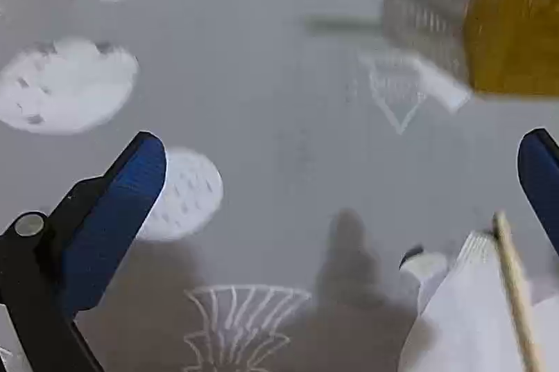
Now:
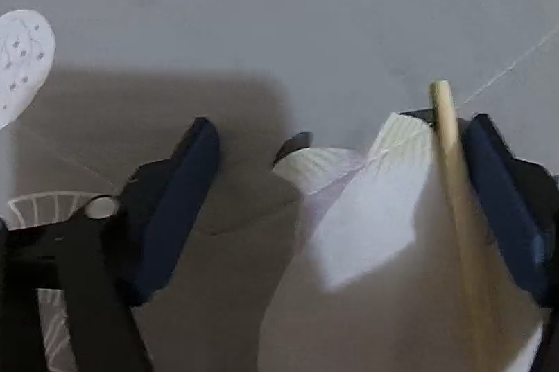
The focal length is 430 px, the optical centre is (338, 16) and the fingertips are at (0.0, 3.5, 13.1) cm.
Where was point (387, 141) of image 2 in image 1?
[468, 249]
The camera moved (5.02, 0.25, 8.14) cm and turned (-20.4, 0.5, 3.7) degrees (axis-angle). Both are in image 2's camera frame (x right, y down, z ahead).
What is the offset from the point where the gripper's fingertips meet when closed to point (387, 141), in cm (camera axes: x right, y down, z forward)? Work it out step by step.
Same point in image 1: (468, 249)
Lens distortion: too large to triangulate
Estimated depth ≈ 11.9 cm
Right of the camera = (x - centre x) * depth / focal length = (387 - 338) * 11.9 / 430 = 1.4 cm
Down from the camera = (y - centre y) * depth / focal length = (141 - 16) * 11.9 / 430 = 3.5 cm
Offset = (right, down, depth) - fingertips = (1.4, 3.5, 11.9) - (0.0, 3.5, 13.1) = (1.4, 0.0, -1.2) cm
Would closing now pinch that exact spot? yes
